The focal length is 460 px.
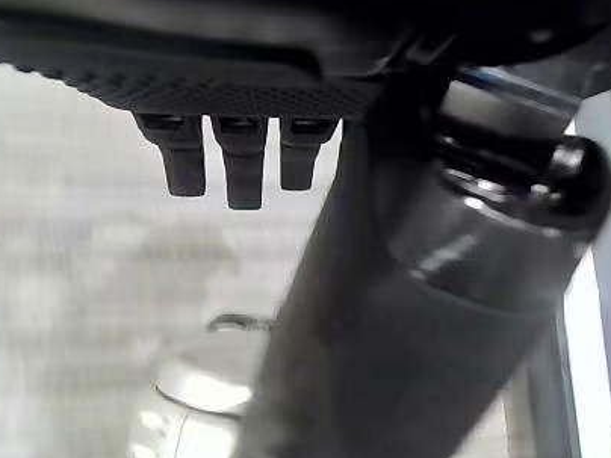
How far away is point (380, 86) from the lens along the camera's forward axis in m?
0.072

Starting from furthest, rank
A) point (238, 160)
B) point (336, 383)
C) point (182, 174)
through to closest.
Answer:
1. point (238, 160)
2. point (182, 174)
3. point (336, 383)

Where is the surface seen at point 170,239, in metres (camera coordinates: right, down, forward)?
(-0.173, 0.013, 0.585)

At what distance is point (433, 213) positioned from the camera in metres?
0.071

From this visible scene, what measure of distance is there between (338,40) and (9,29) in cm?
4.3

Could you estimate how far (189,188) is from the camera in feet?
0.597

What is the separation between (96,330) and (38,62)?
54.9cm

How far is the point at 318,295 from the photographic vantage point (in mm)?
91

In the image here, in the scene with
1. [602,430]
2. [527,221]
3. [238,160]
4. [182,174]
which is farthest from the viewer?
[602,430]

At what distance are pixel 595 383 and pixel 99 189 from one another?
62.4 cm

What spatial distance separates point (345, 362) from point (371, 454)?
24mm

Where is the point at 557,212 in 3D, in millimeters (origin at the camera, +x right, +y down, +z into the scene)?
(38, -3, 71)

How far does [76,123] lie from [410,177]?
600mm

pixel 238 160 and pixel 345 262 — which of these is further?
pixel 238 160

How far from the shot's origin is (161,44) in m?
0.060

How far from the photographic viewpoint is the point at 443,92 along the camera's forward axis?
67 mm

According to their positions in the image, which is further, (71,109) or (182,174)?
(71,109)

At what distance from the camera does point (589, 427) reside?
532 millimetres

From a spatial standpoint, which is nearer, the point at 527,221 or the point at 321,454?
the point at 527,221

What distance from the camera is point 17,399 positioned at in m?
0.524

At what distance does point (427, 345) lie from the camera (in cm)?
8.3

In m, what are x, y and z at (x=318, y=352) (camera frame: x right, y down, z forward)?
(0.003, 0.025, 0.094)
